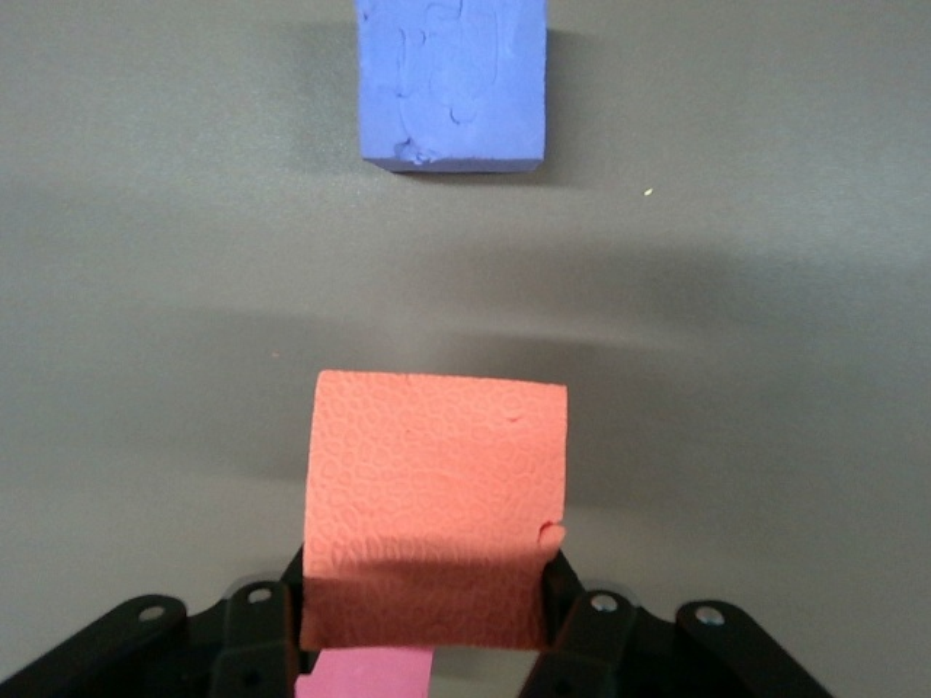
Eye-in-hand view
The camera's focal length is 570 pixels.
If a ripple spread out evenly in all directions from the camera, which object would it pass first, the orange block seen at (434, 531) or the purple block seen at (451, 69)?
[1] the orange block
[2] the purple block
[1] the orange block
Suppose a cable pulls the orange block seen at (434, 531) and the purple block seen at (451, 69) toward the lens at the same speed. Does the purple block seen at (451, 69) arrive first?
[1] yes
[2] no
[2] no
